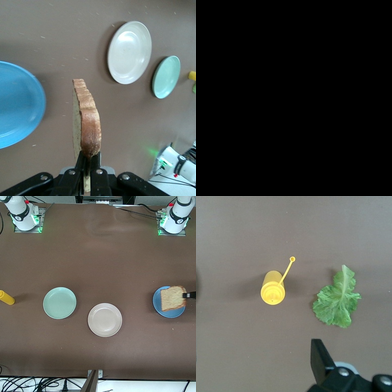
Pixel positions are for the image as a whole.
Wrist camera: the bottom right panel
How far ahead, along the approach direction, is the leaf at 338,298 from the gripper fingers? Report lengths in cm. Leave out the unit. 33.9
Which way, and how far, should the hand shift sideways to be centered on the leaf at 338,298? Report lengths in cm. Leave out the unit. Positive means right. +19.6
